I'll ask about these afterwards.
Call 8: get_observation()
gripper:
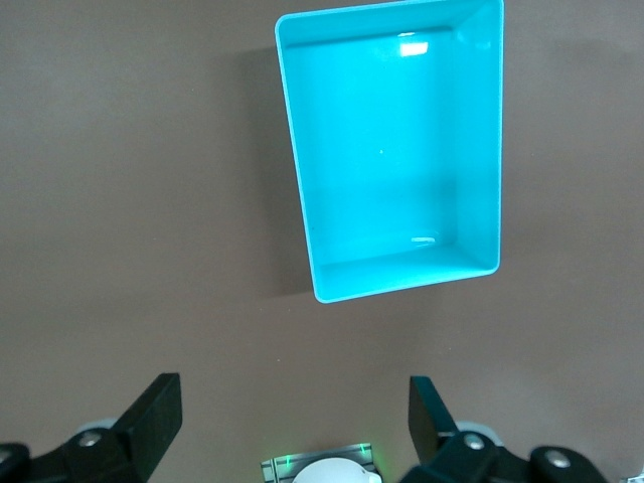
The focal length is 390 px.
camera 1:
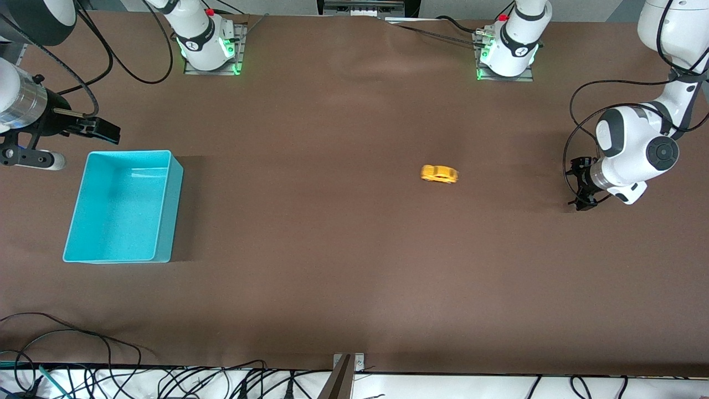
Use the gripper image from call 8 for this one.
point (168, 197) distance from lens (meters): 0.520
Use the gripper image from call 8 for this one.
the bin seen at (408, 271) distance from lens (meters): 0.517
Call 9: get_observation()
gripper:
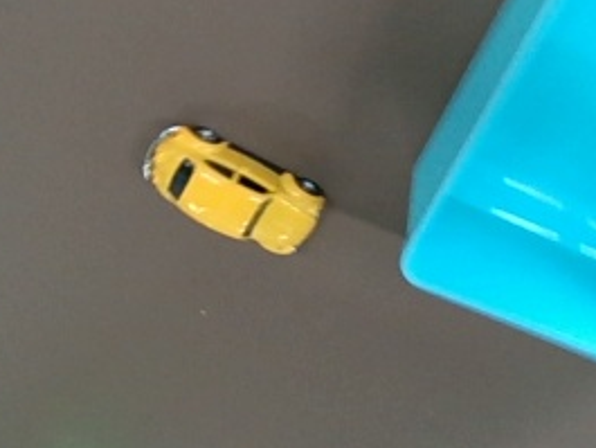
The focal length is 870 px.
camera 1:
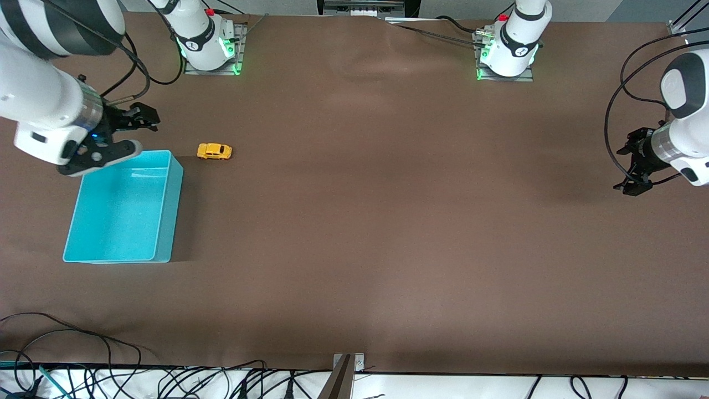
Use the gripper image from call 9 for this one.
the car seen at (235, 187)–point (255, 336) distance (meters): 0.134
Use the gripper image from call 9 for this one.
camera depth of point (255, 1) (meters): 0.487
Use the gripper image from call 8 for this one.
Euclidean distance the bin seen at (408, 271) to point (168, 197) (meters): 0.334
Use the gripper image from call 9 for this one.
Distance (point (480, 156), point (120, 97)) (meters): 0.219
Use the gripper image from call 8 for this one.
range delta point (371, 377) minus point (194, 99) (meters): 0.160
